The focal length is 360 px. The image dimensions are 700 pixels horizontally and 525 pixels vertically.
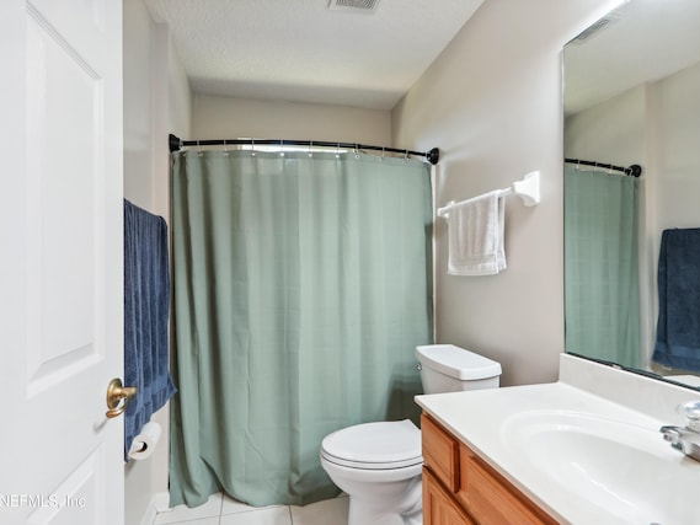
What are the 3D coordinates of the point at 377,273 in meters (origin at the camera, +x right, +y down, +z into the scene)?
(0.15, 0.06, 2.02)

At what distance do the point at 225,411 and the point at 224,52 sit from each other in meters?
1.95

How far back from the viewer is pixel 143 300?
1353mm

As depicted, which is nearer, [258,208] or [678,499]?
[678,499]

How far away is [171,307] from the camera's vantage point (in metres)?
1.82

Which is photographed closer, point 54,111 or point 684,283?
point 54,111

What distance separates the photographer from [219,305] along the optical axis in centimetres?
183

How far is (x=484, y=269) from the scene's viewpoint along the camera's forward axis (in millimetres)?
1527

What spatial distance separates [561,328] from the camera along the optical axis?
127cm

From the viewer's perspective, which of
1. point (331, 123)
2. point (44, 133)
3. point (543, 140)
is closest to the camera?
point (44, 133)

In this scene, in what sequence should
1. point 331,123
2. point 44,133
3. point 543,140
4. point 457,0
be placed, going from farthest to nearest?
point 331,123
point 457,0
point 543,140
point 44,133

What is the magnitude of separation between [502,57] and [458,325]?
4.12 feet

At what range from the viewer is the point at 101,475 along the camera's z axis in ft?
2.53

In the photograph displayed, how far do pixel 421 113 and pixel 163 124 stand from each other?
1495 mm

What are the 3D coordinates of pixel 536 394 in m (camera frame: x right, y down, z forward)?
(0.59, 0.41, 1.14)

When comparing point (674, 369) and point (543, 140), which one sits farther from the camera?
point (543, 140)

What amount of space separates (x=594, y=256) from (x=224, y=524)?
1.96m

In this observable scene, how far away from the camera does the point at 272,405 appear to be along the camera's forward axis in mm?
1892

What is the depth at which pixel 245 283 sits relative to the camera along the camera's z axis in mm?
1868

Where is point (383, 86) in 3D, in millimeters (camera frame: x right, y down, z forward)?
(221, -1175, 2399)

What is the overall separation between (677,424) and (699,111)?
761 millimetres

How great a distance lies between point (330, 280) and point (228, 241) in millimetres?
577

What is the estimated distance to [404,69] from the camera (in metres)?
2.18
